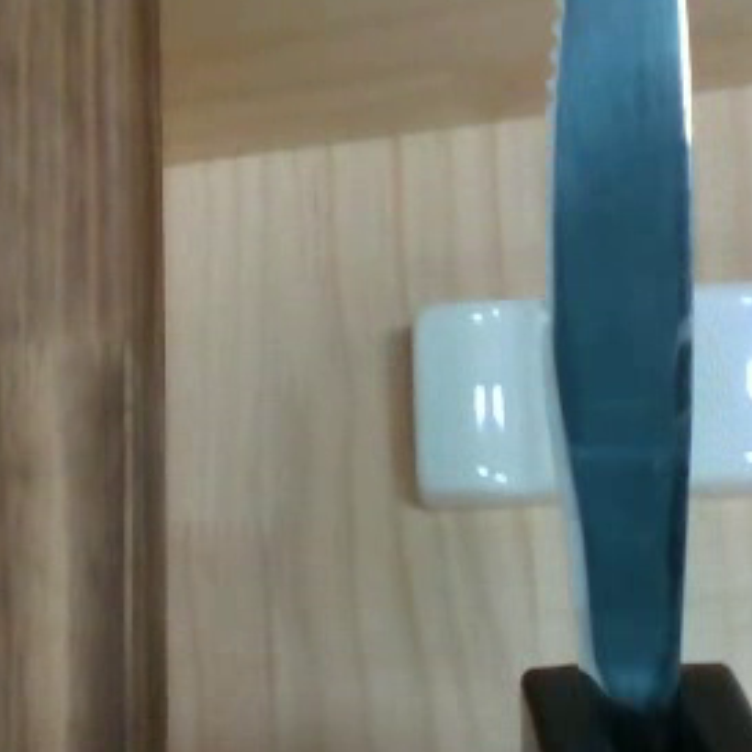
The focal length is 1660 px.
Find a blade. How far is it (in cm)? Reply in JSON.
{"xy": [623, 130], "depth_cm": 17.1}
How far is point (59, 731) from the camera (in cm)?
27.7
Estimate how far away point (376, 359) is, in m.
0.390
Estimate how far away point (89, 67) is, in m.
0.301
